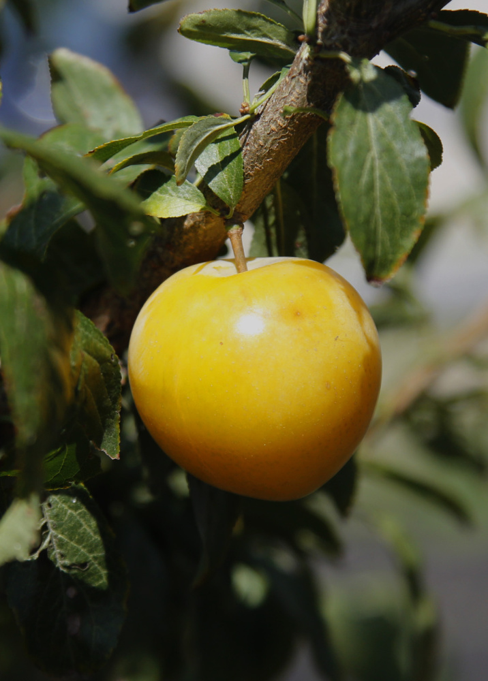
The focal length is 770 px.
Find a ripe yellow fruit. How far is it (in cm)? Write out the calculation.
Pixel: (255, 374)
Edge pixels: (133, 335), (372, 410)
Size in pixels = sqrt((372 - 133)^2 + (410 - 335)^2) = 250 px
True size ≈ 4.7 cm
Depth = focal length * true size / size in pixels = 770 * 4.7 / 250 = 14.5 cm
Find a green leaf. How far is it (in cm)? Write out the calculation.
Pixel: (379, 170)
Edge pixels: (367, 62), (388, 276)
Size in pixels = sqrt((388 - 367)^2 + (276 - 62)^2) = 215 px
True size ≈ 3.7 cm
Depth = focal length * true size / size in pixels = 770 * 3.7 / 215 = 13.3 cm
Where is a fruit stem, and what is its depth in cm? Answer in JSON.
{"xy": [238, 246], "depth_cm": 15.5}
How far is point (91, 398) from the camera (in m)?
0.143
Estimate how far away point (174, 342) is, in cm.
14.5
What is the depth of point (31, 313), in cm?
12.1
